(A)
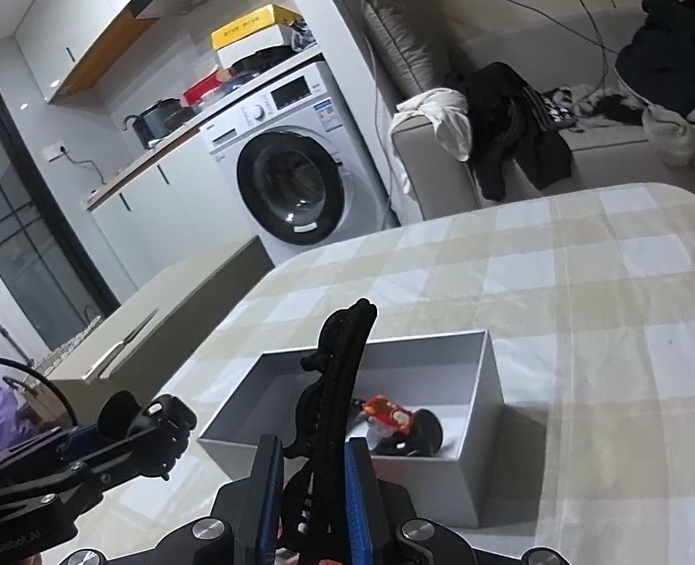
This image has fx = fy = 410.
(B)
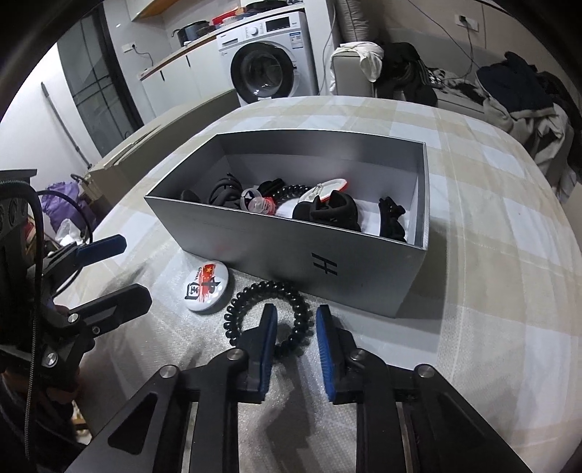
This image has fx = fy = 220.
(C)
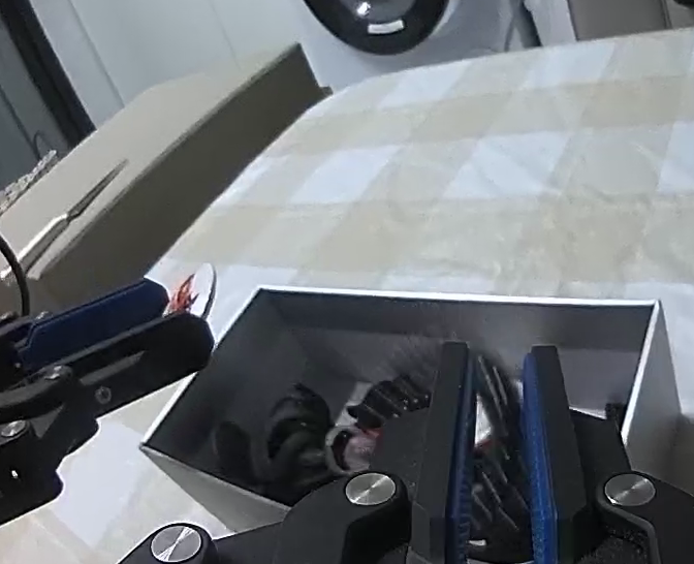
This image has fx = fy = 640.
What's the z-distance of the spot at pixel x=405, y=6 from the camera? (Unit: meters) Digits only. 1.4
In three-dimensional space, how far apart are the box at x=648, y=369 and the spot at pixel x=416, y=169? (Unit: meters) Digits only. 0.3
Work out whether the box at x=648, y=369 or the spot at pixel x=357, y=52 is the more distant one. spot at pixel x=357, y=52
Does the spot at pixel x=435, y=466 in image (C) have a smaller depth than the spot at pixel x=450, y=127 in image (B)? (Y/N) Y
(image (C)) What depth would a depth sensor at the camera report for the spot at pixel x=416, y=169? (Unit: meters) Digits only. 0.5
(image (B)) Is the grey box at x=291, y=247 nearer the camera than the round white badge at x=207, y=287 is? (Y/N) Y
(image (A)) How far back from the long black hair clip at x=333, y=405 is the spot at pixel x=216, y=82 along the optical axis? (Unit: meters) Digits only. 1.8
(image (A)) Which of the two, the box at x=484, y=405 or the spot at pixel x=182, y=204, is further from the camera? spot at pixel x=182, y=204
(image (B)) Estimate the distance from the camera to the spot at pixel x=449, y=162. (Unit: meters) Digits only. 0.2
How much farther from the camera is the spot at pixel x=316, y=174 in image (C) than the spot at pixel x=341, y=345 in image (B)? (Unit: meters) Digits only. 0.4
